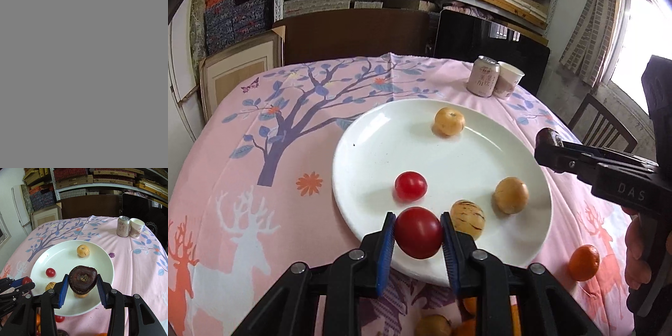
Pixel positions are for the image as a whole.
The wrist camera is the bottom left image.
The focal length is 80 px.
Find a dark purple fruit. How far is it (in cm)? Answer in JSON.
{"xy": [82, 279], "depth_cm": 10.9}
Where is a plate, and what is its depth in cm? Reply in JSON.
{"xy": [92, 302], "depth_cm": 16.1}
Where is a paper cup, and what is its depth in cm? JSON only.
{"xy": [137, 227], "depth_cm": 27.9}
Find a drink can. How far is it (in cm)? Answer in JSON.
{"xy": [123, 226], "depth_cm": 30.5}
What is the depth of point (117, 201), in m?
0.799
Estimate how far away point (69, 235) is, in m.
0.411
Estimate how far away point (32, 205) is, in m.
1.088
